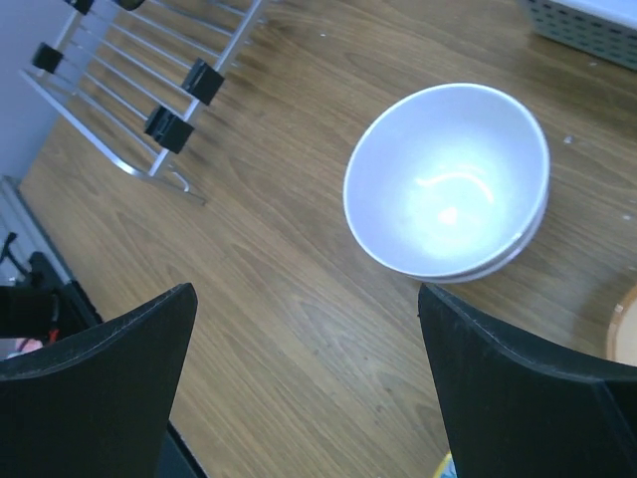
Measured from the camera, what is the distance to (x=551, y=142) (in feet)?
0.92

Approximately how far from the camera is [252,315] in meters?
0.37

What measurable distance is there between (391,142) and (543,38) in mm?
157

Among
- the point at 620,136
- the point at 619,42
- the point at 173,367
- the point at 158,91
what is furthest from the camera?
the point at 158,91

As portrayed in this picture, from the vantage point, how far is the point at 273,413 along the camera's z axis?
340 millimetres

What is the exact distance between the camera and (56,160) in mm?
575

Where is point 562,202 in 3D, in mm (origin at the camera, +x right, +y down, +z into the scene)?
(168, -27, 269)

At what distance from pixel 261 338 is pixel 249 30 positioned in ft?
0.92

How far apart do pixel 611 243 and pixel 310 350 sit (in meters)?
0.23

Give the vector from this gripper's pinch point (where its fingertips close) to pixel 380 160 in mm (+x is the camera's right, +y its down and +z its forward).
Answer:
(46, -73, 111)

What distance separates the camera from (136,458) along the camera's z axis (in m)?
0.10

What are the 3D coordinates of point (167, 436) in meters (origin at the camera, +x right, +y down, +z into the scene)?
(-0.153, 0.195, 0.387)

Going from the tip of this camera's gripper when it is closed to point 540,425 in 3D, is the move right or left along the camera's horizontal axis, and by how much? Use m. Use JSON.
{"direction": "right", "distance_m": 0.044}

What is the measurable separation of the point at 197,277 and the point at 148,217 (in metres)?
0.11

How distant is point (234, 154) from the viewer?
1.360 ft

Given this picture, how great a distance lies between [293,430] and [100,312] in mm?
292

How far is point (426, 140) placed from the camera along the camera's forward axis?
0.842 feet

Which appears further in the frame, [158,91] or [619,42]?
[158,91]

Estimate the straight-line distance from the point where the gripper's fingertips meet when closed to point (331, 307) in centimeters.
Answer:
18.8

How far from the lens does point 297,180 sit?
1.222 ft

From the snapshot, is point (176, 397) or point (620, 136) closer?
point (620, 136)

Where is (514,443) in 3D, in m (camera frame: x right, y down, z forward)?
(0.038, 0.040, 0.075)

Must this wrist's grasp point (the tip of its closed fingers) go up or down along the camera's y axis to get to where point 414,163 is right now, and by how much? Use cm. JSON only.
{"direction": "up", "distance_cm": 7.2}

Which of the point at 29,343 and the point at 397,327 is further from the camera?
the point at 29,343

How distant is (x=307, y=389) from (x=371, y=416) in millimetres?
59

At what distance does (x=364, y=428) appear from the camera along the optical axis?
0.991ft

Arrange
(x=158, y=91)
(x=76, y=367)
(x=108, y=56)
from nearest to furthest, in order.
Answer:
(x=76, y=367) → (x=158, y=91) → (x=108, y=56)
